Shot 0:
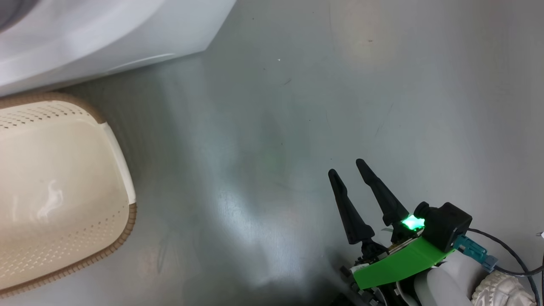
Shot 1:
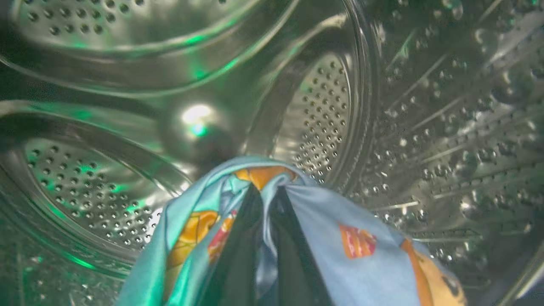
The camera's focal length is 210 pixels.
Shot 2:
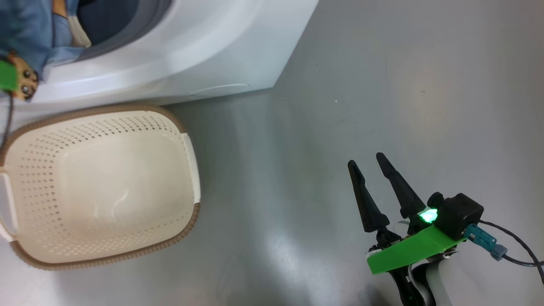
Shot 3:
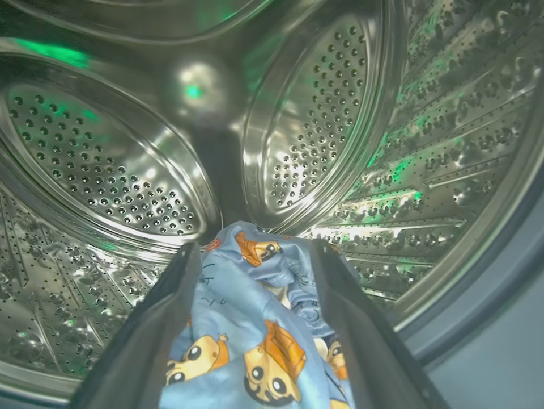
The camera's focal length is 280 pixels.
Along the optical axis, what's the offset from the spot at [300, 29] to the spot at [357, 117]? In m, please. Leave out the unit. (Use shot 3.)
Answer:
0.064
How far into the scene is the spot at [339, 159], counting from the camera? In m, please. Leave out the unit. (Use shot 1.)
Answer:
0.305
